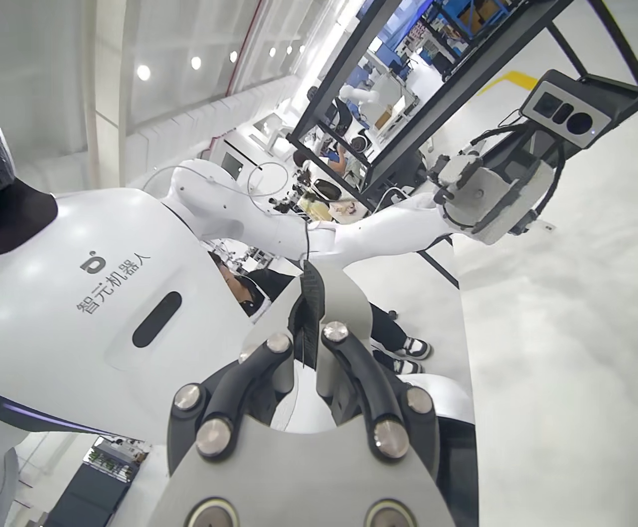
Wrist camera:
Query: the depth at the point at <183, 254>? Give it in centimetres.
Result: The range from the camera to the point at <183, 254> is 29.8 centimetres.
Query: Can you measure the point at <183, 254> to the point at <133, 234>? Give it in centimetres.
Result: From the point at <183, 254> to the point at <133, 234> it is 5.6 centimetres.
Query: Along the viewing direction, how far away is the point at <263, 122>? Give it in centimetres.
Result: The point at <263, 122> appears at a camera distance of 472.2 centimetres.
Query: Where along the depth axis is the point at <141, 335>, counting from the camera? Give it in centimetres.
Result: From where the picture was taken, the point at <141, 335> is about 24.6 centimetres away.
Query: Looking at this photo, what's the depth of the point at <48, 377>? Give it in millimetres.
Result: The distance between the lens and the point at <48, 377> is 190 millimetres.
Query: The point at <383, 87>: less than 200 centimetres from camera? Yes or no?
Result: no
